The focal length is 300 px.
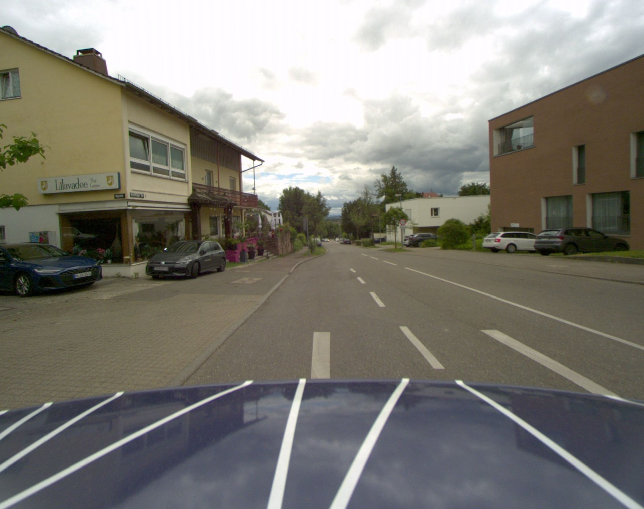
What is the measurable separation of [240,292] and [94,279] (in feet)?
14.1

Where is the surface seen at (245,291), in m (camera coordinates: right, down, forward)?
(-2.37, 1.11, 9.22)

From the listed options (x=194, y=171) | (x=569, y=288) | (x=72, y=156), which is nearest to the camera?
(x=569, y=288)

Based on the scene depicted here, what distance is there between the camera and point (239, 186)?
24.5 meters

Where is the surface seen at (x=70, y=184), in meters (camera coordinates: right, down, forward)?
(-9.40, -2.58, 10.54)

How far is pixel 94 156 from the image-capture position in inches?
412

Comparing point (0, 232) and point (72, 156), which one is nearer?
point (72, 156)

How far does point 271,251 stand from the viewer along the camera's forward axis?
83.3ft

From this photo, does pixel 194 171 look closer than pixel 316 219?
Yes

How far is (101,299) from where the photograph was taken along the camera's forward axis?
324 inches

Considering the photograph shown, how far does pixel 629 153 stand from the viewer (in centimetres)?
1796

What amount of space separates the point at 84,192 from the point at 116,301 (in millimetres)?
5376

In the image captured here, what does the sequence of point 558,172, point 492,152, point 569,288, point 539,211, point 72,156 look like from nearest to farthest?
point 569,288, point 72,156, point 558,172, point 539,211, point 492,152

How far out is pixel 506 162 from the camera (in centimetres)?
2619

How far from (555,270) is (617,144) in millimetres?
12015

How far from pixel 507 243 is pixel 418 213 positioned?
102 ft

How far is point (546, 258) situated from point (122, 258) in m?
19.9

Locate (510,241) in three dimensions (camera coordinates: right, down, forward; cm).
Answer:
(1220, -94, 2074)

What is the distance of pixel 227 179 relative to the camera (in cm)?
2229

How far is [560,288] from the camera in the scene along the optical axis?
9132mm

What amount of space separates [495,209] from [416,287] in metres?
22.9

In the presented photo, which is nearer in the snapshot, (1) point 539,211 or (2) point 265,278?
(2) point 265,278

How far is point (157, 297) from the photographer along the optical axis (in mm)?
8324
